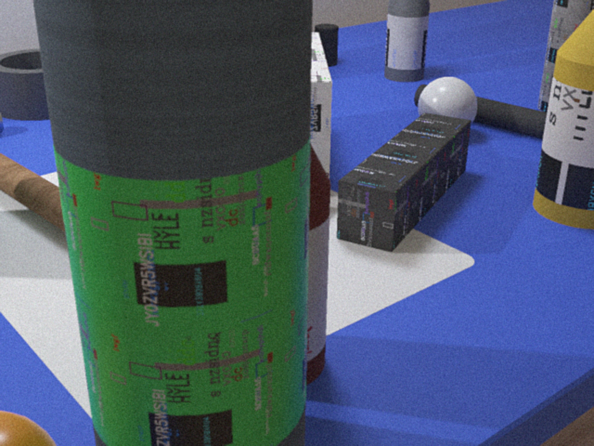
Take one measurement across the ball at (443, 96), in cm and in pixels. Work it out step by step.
True size ≈ 5.1 cm
Endpoints: (420, 94), (476, 101)
Size in the image = √((476 - 420)² + (101 - 94)²) = 56 px
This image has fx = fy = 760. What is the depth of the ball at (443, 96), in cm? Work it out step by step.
Depth = focal length × true size / size in the image = 760 × 5.1 / 56 = 69.2 cm
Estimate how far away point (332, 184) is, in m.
0.615
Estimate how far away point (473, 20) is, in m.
1.213
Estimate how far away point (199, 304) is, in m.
0.245
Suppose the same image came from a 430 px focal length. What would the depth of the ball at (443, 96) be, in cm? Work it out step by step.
Depth = focal length × true size / size in the image = 430 × 5.1 / 56 = 39.2 cm
